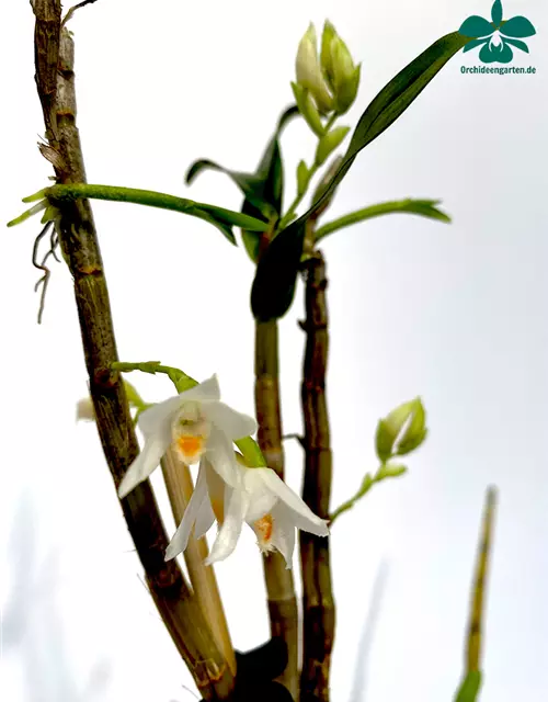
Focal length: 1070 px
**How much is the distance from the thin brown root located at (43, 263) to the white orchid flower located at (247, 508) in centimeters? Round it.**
Best guess: 10 cm.

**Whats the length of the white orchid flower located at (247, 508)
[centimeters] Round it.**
Maybe 4 cm.

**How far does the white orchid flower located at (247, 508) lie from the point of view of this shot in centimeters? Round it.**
I'd say 27 cm.

